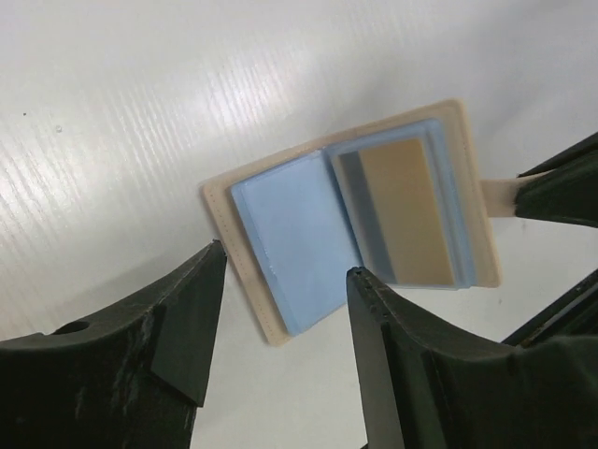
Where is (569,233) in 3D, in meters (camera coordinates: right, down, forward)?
(0.247, 0.004, 0.333)

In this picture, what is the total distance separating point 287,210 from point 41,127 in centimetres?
12.4

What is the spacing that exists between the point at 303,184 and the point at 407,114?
6.8 centimetres

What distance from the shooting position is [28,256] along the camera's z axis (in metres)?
0.166

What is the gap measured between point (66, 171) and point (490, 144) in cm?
27.9

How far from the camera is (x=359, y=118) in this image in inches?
9.00

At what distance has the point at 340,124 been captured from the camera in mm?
224

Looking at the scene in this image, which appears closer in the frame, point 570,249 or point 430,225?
point 430,225

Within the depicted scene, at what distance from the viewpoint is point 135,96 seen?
0.177m

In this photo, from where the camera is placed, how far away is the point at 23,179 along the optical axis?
0.162 metres

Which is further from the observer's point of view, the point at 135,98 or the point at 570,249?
the point at 570,249

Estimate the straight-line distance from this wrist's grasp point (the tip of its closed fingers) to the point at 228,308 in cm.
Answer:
7.3

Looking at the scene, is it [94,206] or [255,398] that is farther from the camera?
[255,398]

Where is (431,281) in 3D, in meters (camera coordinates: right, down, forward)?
(0.074, 0.030, 0.209)

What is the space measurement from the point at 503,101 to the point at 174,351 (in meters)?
0.294

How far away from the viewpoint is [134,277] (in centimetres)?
18.6

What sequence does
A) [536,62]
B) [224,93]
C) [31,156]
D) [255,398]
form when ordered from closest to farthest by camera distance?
[31,156] < [224,93] < [255,398] < [536,62]

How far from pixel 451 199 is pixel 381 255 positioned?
0.058m

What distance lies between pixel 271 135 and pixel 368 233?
8.1 cm

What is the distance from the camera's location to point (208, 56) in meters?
0.189

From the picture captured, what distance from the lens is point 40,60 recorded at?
16.0 cm

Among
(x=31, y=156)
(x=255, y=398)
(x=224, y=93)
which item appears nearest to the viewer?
(x=31, y=156)

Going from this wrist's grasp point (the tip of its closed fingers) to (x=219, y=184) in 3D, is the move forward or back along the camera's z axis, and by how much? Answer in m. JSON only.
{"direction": "forward", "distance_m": 0.047}

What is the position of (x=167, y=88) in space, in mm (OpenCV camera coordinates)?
(-67, -70, 182)

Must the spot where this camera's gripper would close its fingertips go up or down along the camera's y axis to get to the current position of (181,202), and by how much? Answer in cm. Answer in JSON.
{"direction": "up", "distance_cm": 3.3}

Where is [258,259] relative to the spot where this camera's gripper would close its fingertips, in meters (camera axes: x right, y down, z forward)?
(-0.018, -0.001, 0.059)

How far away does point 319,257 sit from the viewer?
0.223m
